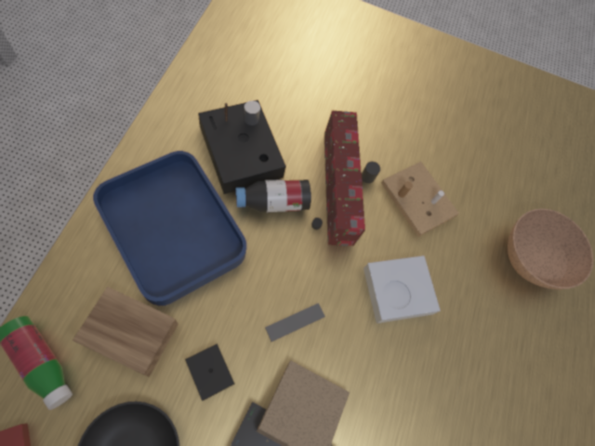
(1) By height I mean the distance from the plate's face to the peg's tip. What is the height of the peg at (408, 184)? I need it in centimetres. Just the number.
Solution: 3.4
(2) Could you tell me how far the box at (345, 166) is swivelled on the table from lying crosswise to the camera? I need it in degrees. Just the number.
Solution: 90
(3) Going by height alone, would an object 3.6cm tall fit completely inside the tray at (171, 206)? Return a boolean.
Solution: False
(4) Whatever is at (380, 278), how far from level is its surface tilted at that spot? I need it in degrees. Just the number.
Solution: 0
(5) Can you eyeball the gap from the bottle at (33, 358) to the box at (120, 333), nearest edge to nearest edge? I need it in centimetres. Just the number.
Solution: 3.1
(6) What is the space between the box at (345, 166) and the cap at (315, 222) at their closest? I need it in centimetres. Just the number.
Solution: 0.9
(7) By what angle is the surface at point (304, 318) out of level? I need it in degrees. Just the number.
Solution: 0
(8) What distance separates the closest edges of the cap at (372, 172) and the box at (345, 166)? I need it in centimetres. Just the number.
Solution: 2.0
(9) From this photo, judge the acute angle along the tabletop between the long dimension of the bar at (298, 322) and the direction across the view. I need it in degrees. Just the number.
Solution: 26
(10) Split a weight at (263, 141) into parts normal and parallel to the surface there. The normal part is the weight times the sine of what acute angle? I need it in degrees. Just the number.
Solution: 90
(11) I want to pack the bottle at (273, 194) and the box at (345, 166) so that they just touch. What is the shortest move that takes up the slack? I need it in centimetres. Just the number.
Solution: 3.2
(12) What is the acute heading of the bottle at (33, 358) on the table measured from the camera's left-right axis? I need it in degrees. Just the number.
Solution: 50
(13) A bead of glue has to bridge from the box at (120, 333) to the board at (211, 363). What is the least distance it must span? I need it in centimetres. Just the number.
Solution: 3.3
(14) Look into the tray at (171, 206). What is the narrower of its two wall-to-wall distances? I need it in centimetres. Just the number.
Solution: 15.7
